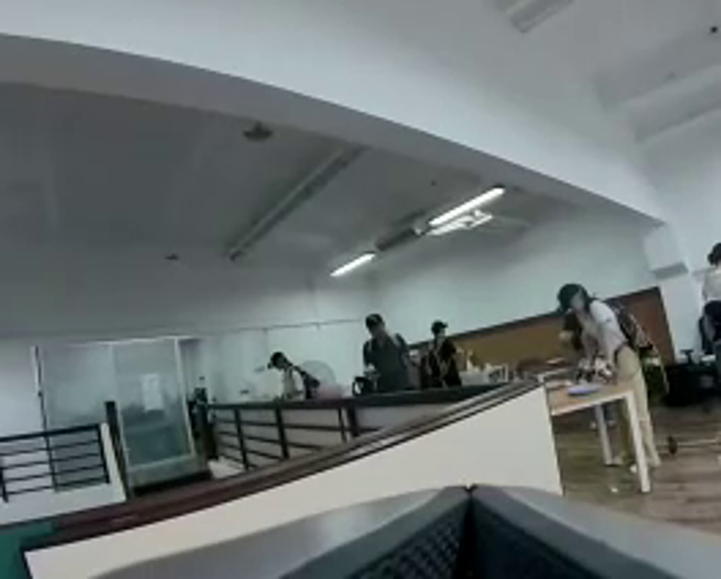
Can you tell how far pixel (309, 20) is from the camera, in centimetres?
The depth is 147.0 centimetres.
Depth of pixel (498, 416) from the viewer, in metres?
Maybe 1.440 metres.
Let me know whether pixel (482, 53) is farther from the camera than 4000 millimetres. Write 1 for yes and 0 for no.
0
